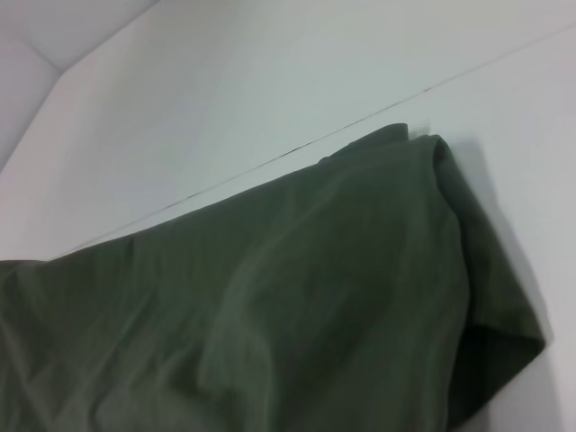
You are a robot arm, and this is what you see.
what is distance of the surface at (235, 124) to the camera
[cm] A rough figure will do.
53 centimeters
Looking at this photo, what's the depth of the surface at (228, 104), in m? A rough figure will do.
0.57 meters
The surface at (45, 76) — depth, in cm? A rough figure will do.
117 centimeters
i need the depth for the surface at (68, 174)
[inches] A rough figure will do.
30 inches
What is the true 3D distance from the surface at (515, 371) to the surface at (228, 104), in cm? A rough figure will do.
42 centimeters
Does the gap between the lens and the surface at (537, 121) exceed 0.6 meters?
no
